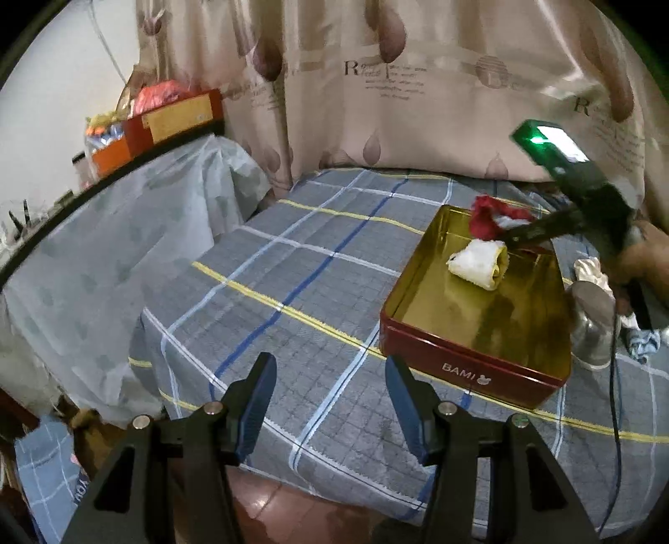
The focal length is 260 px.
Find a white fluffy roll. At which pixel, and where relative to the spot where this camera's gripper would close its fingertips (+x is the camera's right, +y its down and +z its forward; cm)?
(481, 261), offset (14.7, -6.2, 8.6)

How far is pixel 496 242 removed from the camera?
21.6 centimetres

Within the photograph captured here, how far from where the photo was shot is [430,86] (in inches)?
13.54

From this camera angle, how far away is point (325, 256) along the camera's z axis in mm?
351

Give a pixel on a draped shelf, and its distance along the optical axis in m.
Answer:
[125, 217], 0.544 m

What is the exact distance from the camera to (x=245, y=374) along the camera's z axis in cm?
22.5

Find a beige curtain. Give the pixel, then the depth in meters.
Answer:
(417,83), 0.348 meters

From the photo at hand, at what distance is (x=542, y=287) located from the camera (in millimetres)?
252

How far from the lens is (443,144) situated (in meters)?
0.425

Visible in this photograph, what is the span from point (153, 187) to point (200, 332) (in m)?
0.607

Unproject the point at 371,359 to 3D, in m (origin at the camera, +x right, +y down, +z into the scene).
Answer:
(0.039, 0.065, 0.228)

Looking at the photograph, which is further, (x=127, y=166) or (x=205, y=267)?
(x=127, y=166)

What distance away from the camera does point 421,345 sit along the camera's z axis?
19.2 cm

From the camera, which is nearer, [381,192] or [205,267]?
[205,267]

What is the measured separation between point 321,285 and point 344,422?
0.548 ft

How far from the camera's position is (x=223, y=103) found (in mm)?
671

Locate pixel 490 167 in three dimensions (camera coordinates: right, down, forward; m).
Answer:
(0.325, -0.245, 0.400)

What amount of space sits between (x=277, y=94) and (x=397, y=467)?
72.8 centimetres

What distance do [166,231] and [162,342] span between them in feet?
1.850

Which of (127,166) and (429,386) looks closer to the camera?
(429,386)
